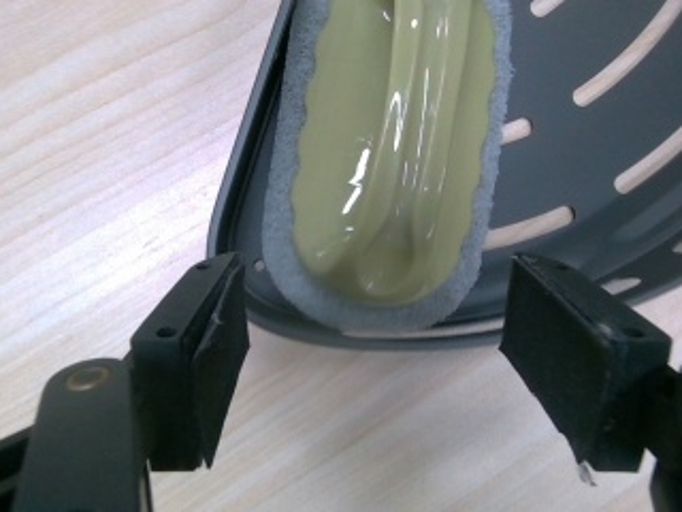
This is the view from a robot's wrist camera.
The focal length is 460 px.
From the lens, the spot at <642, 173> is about 0.196 m away.
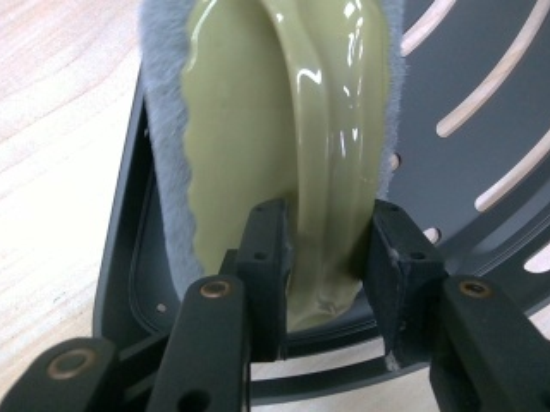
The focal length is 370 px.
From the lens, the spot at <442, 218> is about 0.170 m away.
